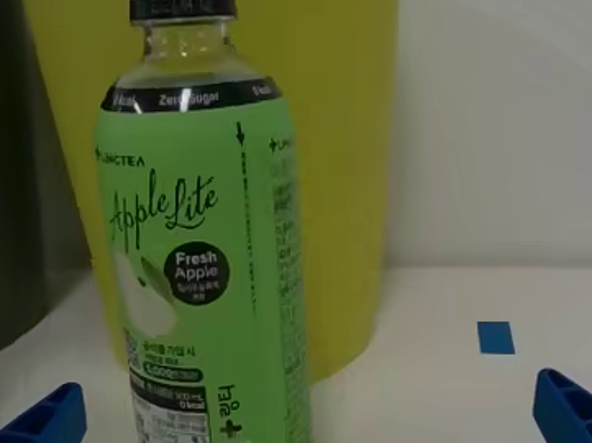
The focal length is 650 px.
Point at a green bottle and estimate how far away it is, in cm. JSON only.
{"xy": [197, 171], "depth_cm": 17.6}
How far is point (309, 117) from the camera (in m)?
0.283
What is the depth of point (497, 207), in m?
0.460
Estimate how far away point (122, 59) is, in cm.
26.2
